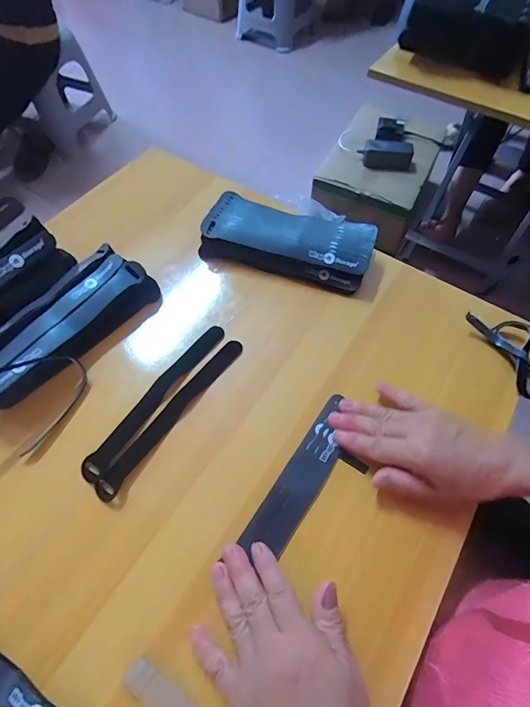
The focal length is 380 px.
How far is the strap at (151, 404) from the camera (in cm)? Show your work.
Opposite edges: (217, 326), (84, 478)
Actual size ≈ 20.7 cm
Size in pixels = √((217 - 84)² + (478 - 326)²) = 202 px
Distance = focal length · actual size / size in pixels = 380 · 20.7 / 202 = 38.9 cm
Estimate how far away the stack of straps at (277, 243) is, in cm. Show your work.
Opposite edges: (202, 220), (370, 262)
Actual size ≈ 21.3 cm
Size in pixels = √((370 - 202)² + (262 - 220)²) = 173 px
Distance = focal length · actual size / size in pixels = 380 · 21.3 / 173 = 46.8 cm
